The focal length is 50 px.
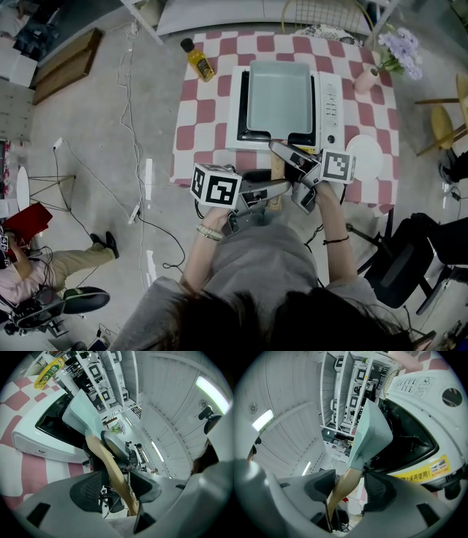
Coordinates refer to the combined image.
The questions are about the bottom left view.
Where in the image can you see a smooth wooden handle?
(110, 466)

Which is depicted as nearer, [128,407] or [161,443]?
[128,407]

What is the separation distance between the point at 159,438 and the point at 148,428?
3.213 feet

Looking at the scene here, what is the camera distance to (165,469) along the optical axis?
267.4 centimetres

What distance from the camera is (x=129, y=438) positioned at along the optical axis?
15.362 feet

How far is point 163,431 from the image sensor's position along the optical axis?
2029 millimetres

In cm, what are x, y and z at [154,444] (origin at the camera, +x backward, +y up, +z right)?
(-256.2, -1.6, 200.4)

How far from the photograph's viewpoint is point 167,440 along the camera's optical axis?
1.997 meters

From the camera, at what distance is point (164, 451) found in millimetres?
2488

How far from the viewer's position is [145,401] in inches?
69.73

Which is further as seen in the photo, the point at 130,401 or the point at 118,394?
the point at 130,401

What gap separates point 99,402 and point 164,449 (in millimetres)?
3627

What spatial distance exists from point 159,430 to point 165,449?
3.386 feet

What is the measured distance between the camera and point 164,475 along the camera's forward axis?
3086 mm

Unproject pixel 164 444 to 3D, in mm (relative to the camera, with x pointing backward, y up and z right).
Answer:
(-2272, 3, 2427)

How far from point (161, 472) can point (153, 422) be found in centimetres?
384.3

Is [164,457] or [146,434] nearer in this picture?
[164,457]

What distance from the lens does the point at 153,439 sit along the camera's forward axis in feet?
10.188
